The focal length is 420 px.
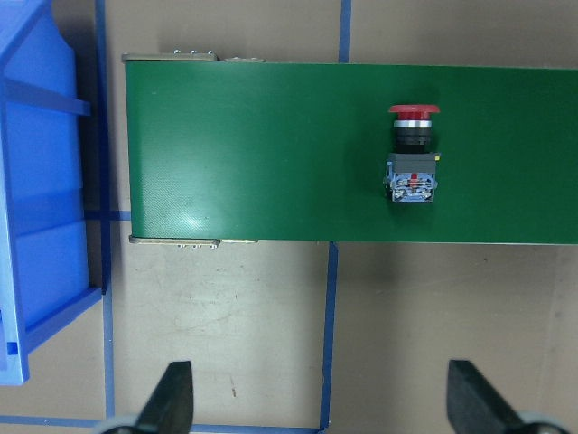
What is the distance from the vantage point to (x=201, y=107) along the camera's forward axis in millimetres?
353

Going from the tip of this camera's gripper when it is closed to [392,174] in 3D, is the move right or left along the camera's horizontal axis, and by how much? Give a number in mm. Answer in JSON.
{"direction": "right", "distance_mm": 70}

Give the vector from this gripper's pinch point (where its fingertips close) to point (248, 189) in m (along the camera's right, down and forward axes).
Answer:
(-0.049, -0.083, 0.203)

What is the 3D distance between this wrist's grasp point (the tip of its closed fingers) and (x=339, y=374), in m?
0.32

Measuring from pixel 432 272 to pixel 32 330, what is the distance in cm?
37.2

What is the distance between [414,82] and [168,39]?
9.45 inches

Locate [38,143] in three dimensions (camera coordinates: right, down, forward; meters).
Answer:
(-0.209, -0.062, 0.346)

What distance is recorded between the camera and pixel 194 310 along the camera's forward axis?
17.72 inches

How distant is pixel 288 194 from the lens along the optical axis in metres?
0.36

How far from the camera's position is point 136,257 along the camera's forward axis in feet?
1.45

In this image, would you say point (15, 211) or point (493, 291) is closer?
point (15, 211)

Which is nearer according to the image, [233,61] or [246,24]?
[233,61]

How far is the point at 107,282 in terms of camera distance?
17.55 inches

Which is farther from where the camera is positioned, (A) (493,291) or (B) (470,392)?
(A) (493,291)

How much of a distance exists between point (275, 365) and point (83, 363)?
210mm

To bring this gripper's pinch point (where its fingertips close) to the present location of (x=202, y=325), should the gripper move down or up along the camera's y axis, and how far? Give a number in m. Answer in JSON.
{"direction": "down", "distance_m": 0.057}

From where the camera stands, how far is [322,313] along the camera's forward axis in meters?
0.45

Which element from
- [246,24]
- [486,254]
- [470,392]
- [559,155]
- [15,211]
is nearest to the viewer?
[470,392]

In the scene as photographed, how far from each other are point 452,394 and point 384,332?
32.2 cm

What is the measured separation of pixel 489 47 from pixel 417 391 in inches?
14.42

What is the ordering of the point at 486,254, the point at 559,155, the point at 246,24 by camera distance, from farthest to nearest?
1. the point at 486,254
2. the point at 246,24
3. the point at 559,155

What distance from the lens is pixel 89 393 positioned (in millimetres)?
464

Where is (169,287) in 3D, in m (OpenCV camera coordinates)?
(-0.130, 0.074, 0.447)

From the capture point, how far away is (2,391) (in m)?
0.46

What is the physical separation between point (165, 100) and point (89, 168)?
13.5 cm

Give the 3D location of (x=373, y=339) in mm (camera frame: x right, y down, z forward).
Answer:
(89, 131, 454)

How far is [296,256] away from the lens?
0.44 m
